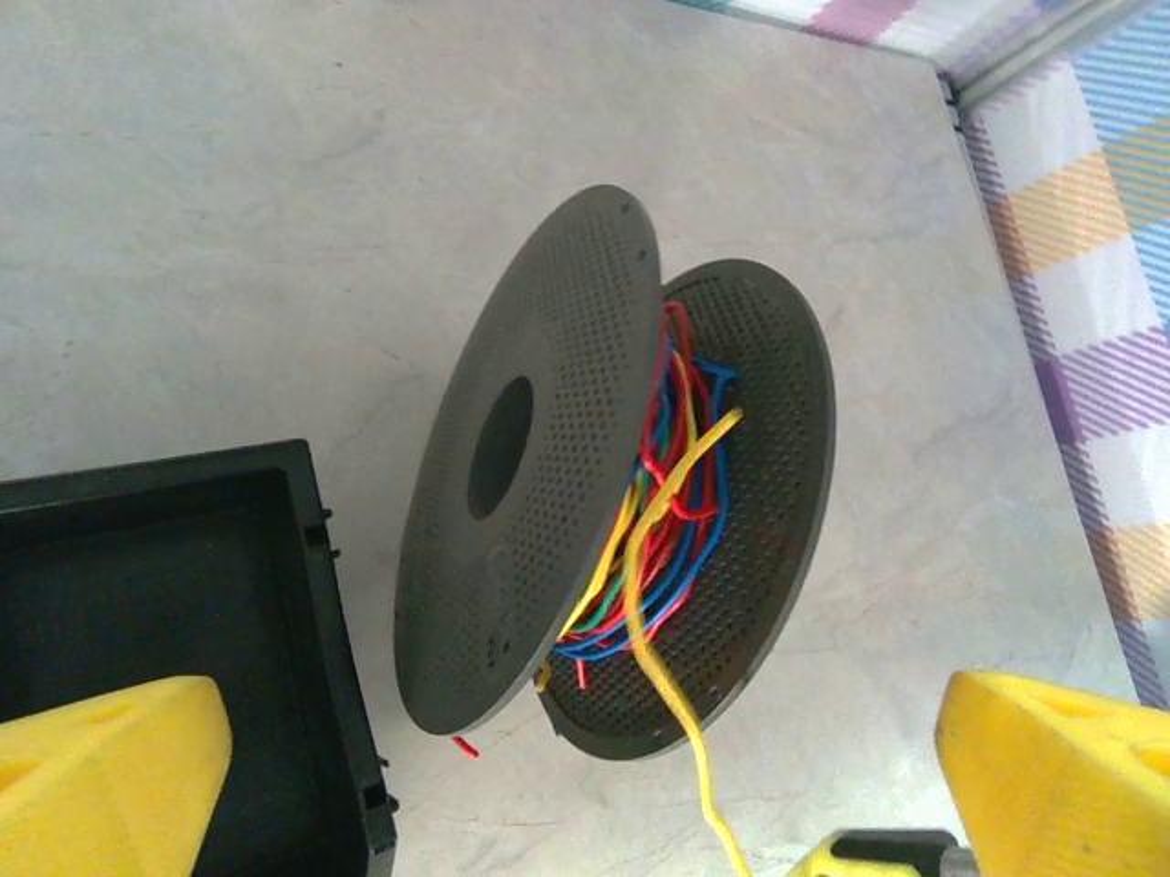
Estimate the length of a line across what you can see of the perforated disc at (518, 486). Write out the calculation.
Real size ≈ 18.1 cm
Opposite edges: (431, 731), (623, 193)
Apparent size = sqrt((623 - 431)^2 + (731 - 193)^2) = 571 px
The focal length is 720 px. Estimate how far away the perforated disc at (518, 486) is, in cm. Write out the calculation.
Distance = focal length * real size / apparent size = 720 * 18.1 / 571 = 22.8 cm
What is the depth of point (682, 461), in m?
0.212
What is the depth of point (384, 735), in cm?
31.6
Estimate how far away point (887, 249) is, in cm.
58.6
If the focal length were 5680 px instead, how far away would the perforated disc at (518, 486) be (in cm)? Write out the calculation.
Distance = focal length * real size / apparent size = 5680 * 18.1 / 571 = 180.0 cm
